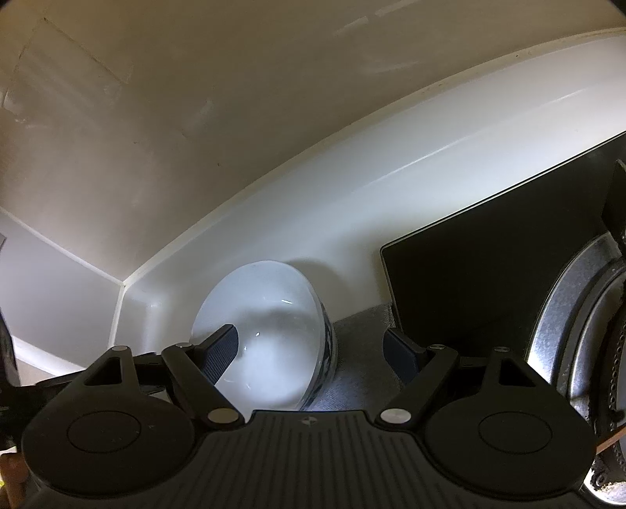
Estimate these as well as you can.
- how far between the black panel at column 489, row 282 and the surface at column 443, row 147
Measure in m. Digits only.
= 0.133
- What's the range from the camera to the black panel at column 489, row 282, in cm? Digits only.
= 16.3
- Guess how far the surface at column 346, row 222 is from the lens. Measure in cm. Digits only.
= 26.0
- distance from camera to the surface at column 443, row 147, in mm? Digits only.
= 228
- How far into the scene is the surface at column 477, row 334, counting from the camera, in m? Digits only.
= 0.156
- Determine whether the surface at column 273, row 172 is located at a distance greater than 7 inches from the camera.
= Yes.
